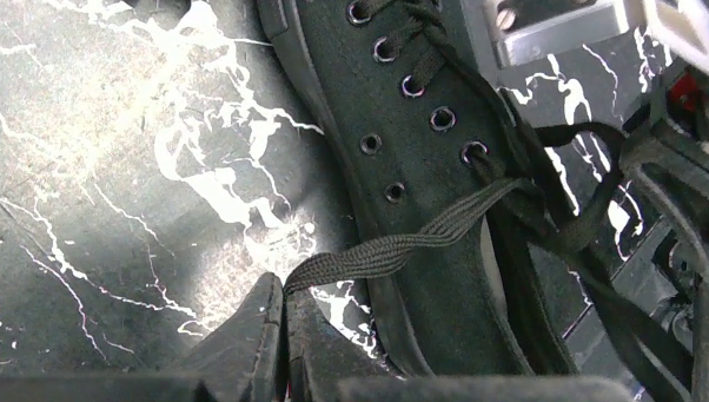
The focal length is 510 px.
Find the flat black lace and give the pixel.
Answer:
(390, 249)

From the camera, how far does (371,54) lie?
0.19 metres

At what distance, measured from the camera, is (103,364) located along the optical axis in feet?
0.59

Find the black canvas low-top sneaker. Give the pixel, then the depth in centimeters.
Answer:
(331, 55), 18.6 centimeters

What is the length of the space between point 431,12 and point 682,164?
0.10 m

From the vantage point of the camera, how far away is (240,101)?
8.32 inches

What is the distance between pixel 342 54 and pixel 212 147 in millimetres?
64

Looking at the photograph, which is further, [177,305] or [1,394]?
[177,305]

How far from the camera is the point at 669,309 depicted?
0.34 meters

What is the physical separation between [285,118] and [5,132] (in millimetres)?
109

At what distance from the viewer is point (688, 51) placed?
0.457ft

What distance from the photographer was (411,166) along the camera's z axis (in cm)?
19.1

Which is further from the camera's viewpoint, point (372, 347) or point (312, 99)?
point (372, 347)

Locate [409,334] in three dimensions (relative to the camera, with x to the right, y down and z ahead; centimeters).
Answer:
(2.2, 5.4, 20.9)

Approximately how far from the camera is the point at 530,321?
201mm

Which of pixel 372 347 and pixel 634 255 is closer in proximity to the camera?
pixel 372 347

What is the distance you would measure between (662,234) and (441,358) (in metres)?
0.21

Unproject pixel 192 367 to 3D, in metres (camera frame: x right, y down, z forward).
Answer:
(-0.026, 0.027, 0.078)

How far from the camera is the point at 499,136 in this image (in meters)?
0.19
